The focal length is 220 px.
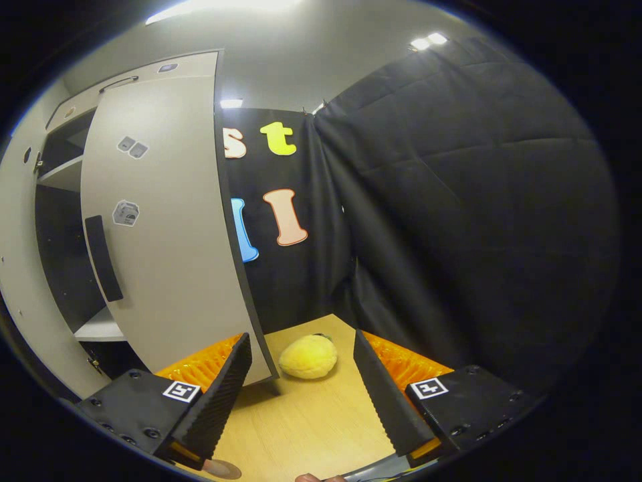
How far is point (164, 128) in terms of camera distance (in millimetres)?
243

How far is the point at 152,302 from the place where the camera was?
0.850ft

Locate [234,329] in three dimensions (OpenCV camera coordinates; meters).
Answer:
(-0.164, 0.193, 0.352)

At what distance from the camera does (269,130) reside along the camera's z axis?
40.58 inches

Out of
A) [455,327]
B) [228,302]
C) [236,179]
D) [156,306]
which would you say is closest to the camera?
[156,306]

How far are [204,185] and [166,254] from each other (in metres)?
0.144

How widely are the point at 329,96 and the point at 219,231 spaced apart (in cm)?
137.3

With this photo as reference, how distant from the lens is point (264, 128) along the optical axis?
1.013 metres

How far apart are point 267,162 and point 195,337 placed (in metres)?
0.950

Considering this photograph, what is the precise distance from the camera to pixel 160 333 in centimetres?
26.4

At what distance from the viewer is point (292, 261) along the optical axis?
0.998m

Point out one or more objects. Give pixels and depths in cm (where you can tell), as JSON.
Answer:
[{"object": "wooden table", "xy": [306, 422]}, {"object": "yellow plush ball", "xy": [307, 356], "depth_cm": 53.3}]

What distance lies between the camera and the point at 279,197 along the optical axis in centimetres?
99.0

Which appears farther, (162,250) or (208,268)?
(208,268)

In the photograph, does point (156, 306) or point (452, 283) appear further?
point (452, 283)

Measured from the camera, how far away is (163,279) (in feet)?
0.893

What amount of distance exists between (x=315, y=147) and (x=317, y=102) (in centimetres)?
50.1

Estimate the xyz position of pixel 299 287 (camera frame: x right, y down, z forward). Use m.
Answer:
(-0.102, 0.261, 1.021)
